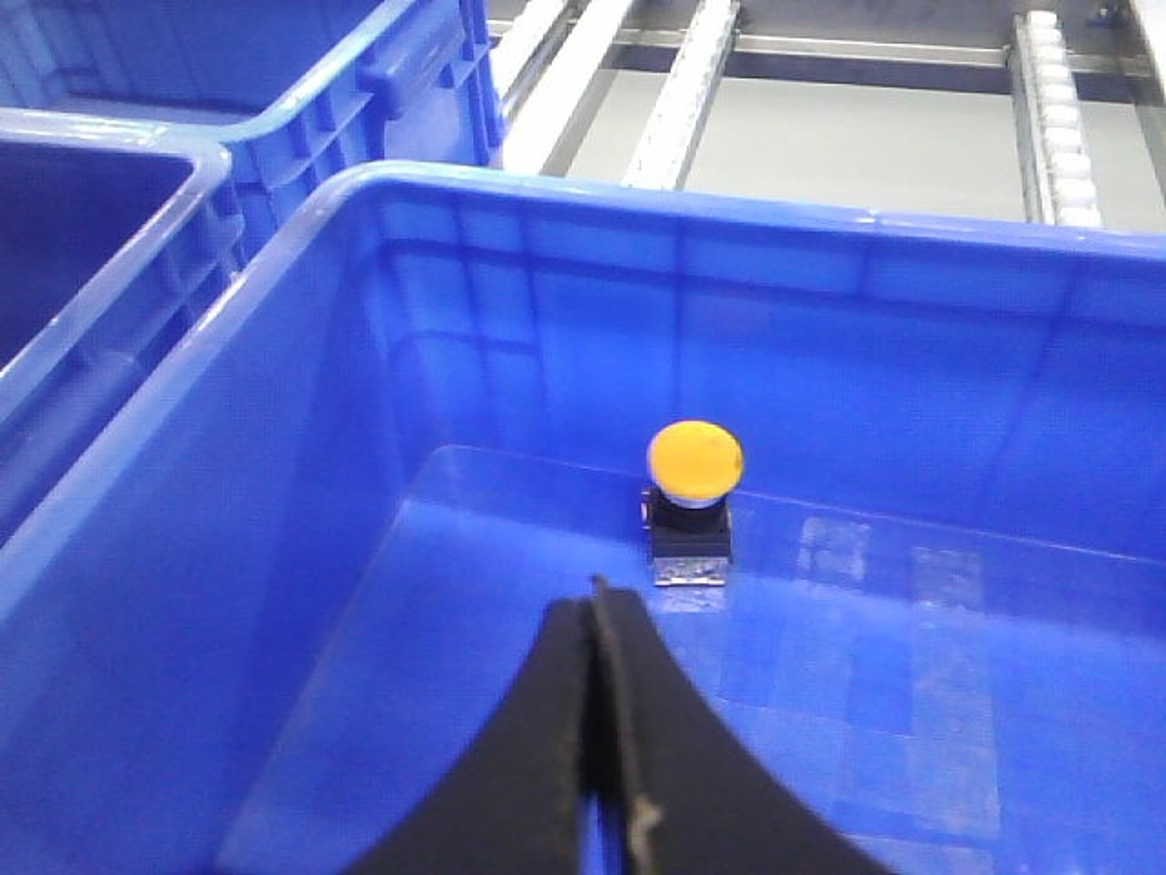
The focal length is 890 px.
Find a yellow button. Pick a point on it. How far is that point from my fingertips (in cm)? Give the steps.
Where the fingertips would meet: pixel (595, 661), depth ≈ 11.7 cm
Yellow button: pixel (695, 456), depth ≈ 34.4 cm
Ahead = object depth - fingertip depth = 34.4 - 11.7 = 22.7 cm
Right of the fingertips ≈ 4.0 cm
Down from the fingertips ≈ -1.7 cm
Straight-line distance = √(ahead² + right² + down²) = √(22.7² + 4.0² + (-1.7)²) = 23.1 cm
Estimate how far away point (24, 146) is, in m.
0.375
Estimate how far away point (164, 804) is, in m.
0.289
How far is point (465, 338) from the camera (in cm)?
39.5
